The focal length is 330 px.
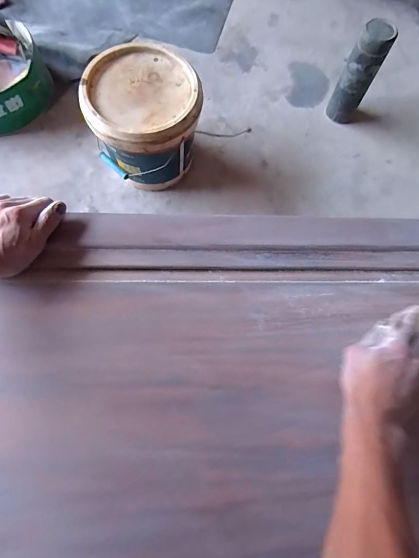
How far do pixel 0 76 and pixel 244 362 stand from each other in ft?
2.659

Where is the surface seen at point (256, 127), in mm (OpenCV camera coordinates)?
(116, -373, 800)

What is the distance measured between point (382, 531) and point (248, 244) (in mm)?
314

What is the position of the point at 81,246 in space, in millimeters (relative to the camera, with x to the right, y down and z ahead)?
(-164, -42, 425)

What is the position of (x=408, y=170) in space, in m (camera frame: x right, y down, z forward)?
(0.476, -0.259, 0.772)

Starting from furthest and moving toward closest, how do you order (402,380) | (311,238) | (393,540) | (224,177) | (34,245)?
(224,177)
(311,238)
(34,245)
(402,380)
(393,540)

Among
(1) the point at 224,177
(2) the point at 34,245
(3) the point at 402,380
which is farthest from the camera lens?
(1) the point at 224,177

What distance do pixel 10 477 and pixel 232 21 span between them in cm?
110.7

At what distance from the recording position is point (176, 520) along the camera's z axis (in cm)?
35.7

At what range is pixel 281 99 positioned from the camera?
32.50 inches

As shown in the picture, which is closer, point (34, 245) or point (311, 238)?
point (34, 245)

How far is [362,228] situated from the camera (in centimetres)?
44.5

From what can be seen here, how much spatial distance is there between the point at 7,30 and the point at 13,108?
206 mm

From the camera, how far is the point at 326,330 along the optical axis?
1.383ft

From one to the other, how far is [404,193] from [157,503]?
2.573 ft

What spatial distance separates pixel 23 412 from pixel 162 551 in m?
0.212

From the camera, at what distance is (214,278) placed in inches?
17.19

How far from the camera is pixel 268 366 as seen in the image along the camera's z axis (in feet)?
1.323

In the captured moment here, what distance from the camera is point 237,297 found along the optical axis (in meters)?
0.429

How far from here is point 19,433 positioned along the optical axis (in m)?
0.369

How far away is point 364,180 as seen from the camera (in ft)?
2.512

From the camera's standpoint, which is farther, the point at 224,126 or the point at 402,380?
the point at 224,126

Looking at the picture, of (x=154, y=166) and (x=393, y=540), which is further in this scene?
(x=154, y=166)
